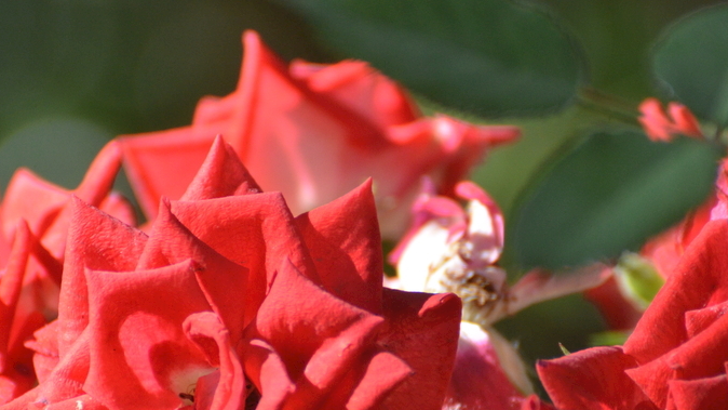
Of the red rose near column 314, row 137 and the green leaf near column 447, row 37, the lower depth value goes to the green leaf.
Seen from the camera, the point at column 611, row 154 lies at a depth of 158 mm.
The z-distance from the camera to the point at column 396, row 323 is 168 mm.
The camera is separated from the point at column 463, row 35 by 172 mm.
From the viewpoint of this photo, the point at column 564, row 60 is 178 mm away.
